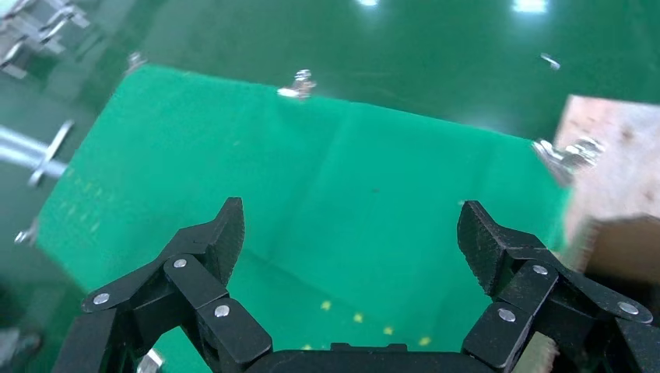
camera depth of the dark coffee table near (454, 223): no dark coffee table in view
